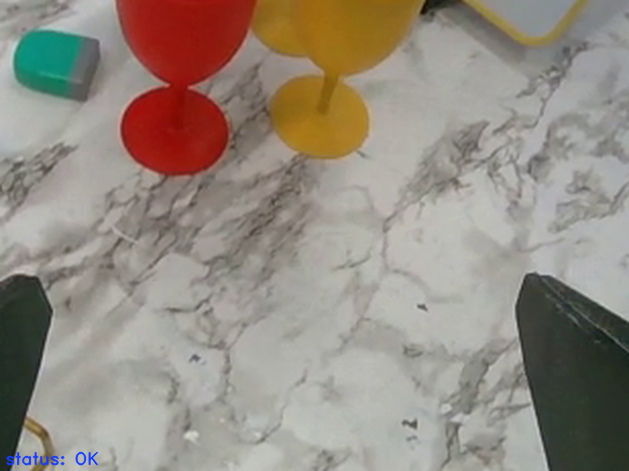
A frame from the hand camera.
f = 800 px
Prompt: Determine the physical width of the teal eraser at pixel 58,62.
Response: Around 5.5 centimeters across.

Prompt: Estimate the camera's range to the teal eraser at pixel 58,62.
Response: I'd estimate 55.0 centimeters.

